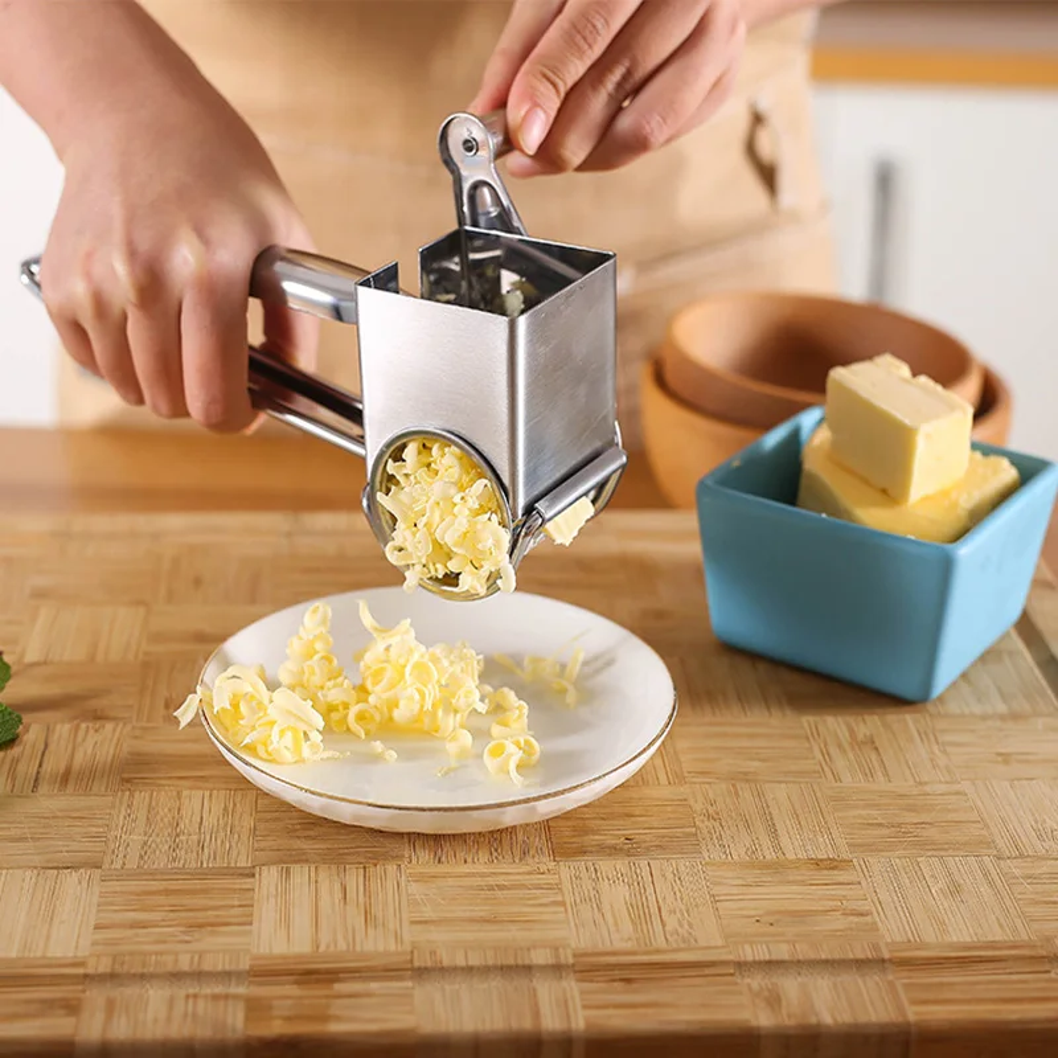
In the depth comparison of the stainless steel grater and the butter cube at pixel x=895, y=515, the closer one is the stainless steel grater.
In this image, the depth of the terracotta bowl at pixel x=722, y=439 is roughly 909 millimetres.
The front-to-back separation from the small round dish at pixel x=470, y=790 back to the stacked clay bowl at pixel x=782, y=374 is 250 millimetres.
